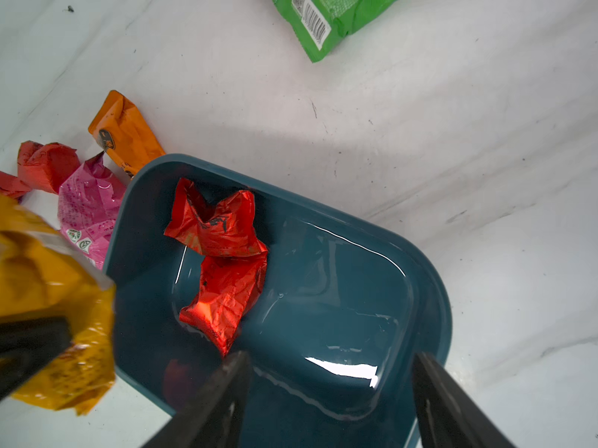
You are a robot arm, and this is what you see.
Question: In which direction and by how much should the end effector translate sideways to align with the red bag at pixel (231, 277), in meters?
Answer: Approximately 0.084 m left.

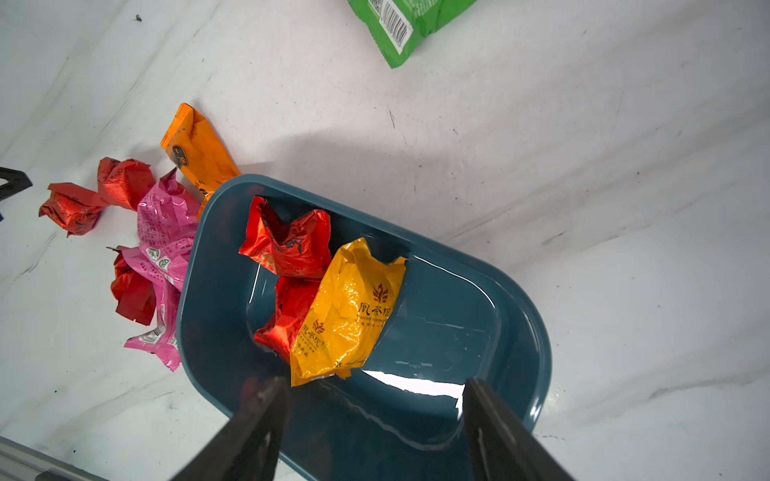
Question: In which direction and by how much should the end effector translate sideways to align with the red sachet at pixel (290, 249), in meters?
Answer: Approximately 0.066 m left.

